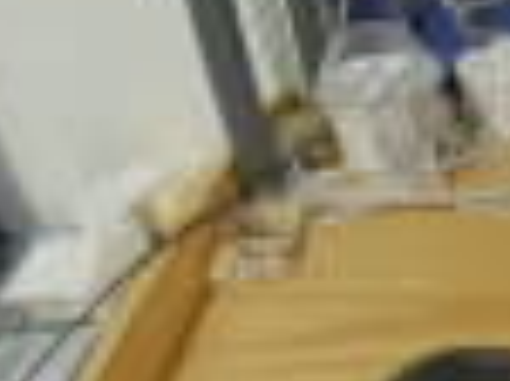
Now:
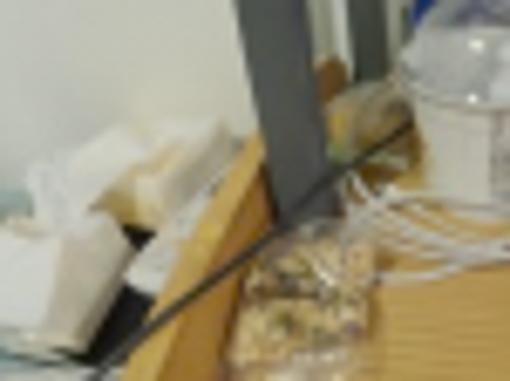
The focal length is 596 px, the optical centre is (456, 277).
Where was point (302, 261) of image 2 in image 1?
[255, 214]
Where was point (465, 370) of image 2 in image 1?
[355, 269]
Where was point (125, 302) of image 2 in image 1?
hidden
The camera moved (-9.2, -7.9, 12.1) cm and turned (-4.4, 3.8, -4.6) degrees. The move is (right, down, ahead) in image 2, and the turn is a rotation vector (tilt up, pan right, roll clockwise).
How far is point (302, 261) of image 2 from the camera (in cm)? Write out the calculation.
Same point in image 1: (255, 214)
Lens distortion: too large to triangulate
Depth ≈ 26.8 cm
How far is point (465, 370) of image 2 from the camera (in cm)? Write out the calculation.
Same point in image 1: (355, 269)
Lens distortion: small
With the camera's turn undone = (355, 269) rotated by (4.4, -3.8, 4.6) degrees = (316, 213)
Disparity in y = 213 - 370 = -157 px
Pixels from centre = 213 - 277 = -64 px
Depth = (focal length × move down - pixels from centre × move ahead) / disparity = (596 × (-7.9) - (-64) × 12.1) / (-157) = (-4708.4 - (-774.4)) / (-157) = -3934 / (-157) = 25.1 cm
